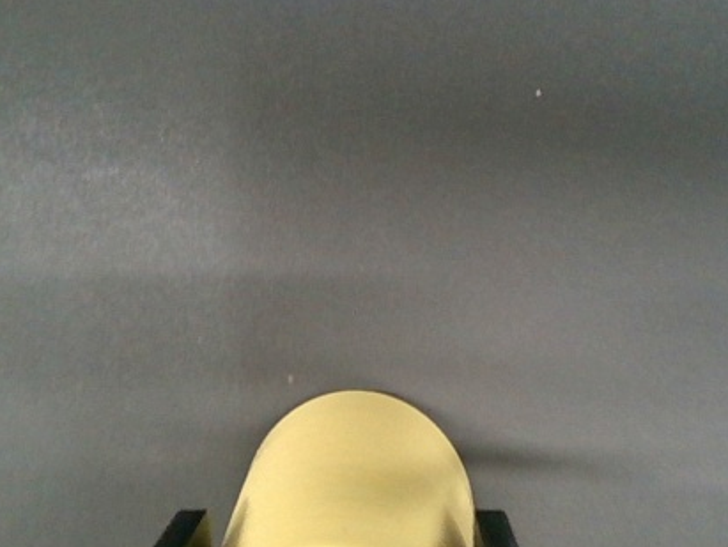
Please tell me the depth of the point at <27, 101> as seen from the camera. roughly 20.7 cm
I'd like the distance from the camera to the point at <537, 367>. roughly 20.5 cm
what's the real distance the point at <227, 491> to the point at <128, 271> roughly 7.5 cm
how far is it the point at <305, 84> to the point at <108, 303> roughly 8.9 cm
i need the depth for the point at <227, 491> roughly 21.3 cm
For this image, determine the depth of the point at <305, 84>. roughly 20.3 cm
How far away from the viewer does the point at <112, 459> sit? roughly 21.4 cm
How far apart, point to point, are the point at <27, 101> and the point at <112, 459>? roughly 11.2 cm
